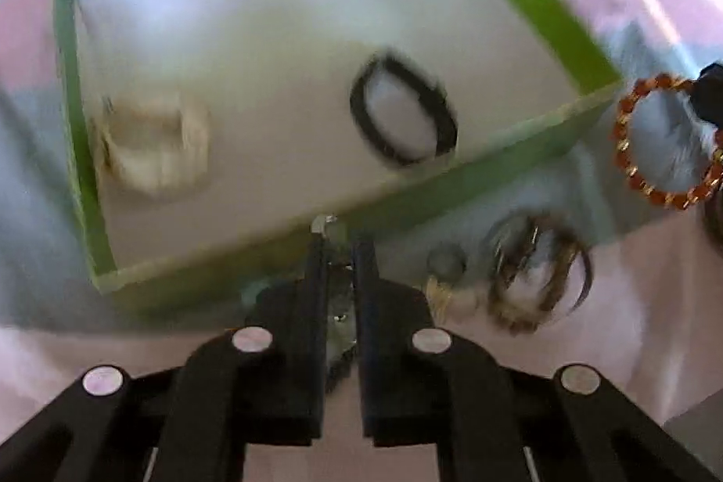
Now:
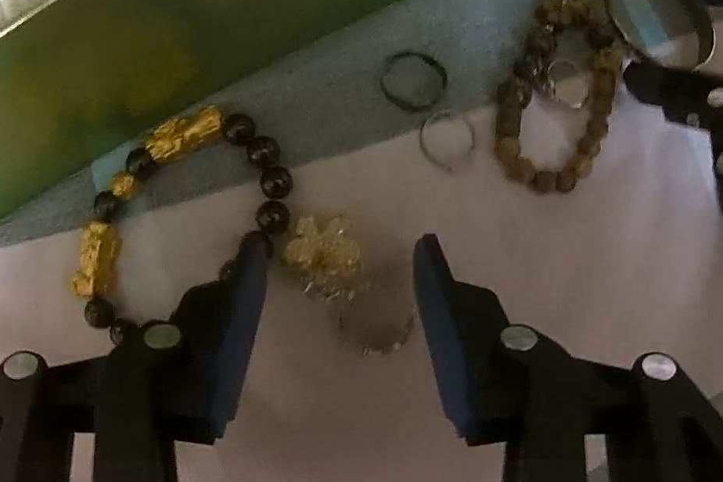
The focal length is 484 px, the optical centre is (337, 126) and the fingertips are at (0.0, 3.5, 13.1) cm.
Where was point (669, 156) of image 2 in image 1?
[602, 322]
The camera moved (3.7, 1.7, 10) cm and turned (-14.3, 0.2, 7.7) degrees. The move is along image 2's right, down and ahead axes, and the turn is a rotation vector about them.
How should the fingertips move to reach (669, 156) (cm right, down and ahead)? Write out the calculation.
Match in image 1: (602, 322)
Lens distortion: too large to triangulate
Depth ~ 15.0 cm
Right of the camera ~ 12.5 cm
Down from the camera ~ 1.1 cm
Offset = (right, down, depth) - fingertips = (12.5, 1.1, 15.0) - (0.0, 3.5, 13.1) = (12.5, -2.4, 1.9) cm
Would the fingertips close on that exact spot? no
